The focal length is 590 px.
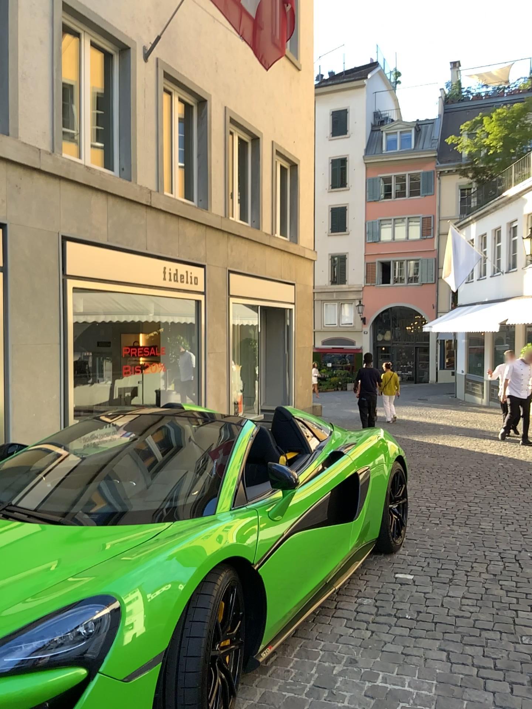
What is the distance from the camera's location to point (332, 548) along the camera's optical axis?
3287mm

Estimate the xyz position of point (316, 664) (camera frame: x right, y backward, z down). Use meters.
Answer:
(0.24, -2.74, 1.48)

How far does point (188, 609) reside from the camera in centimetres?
205

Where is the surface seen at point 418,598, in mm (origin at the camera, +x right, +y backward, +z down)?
(914, -3518, 1499)

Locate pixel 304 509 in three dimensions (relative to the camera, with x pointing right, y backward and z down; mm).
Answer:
(204, -3021, 833)

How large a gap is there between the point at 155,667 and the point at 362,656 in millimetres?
1325

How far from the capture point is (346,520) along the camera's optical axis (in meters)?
3.58

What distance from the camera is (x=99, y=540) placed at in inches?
85.6

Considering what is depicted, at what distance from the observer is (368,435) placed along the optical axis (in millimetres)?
4266

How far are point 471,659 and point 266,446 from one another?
4.53 ft

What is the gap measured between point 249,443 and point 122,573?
3.45 ft

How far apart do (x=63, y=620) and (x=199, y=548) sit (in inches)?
20.6

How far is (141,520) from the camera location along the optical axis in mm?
2348

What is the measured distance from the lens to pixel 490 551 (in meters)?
4.44

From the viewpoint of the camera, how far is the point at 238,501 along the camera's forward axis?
266cm

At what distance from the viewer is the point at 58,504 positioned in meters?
2.48
